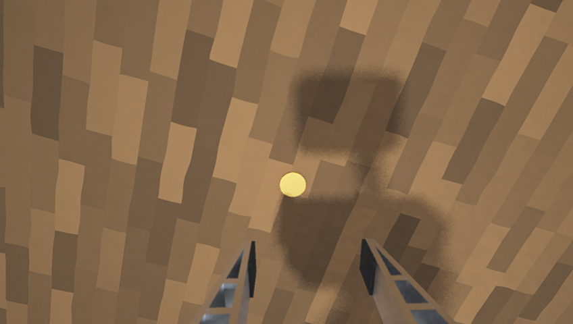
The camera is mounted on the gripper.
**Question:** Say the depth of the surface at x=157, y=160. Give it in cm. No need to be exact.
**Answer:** It's about 20 cm away.

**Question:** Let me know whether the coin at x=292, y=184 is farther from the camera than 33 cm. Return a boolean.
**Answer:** false

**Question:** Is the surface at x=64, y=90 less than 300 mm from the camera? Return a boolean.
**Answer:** true

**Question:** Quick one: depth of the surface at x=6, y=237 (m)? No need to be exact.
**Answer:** Looks like 0.21 m.

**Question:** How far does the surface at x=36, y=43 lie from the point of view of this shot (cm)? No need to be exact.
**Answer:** 17 cm from the camera.

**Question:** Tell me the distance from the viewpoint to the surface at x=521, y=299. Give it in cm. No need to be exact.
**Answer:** Somewhere near 24 cm.

